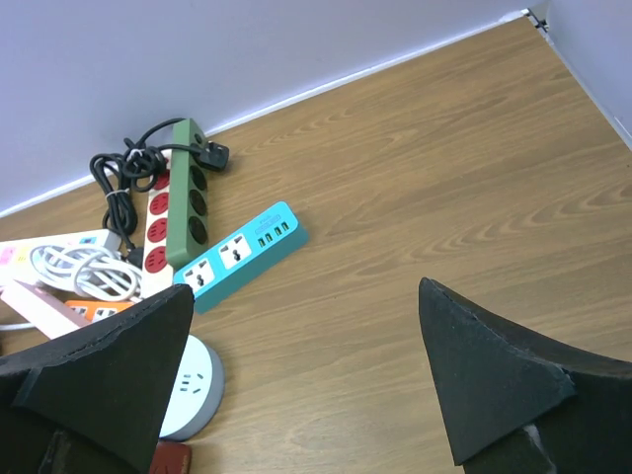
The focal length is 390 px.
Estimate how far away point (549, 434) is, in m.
0.07
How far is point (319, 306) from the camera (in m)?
0.40
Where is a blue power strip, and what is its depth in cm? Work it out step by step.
Location: (275, 232)
Edges: (227, 238), (254, 277)
Apparent size = √((254 - 227)² + (277 - 238)²) = 47 px
True size ≈ 5.4 cm
Depth = focal length · true size / apparent size = 390 · 5.4 / 47 = 44.8 cm
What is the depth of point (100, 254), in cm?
49.1
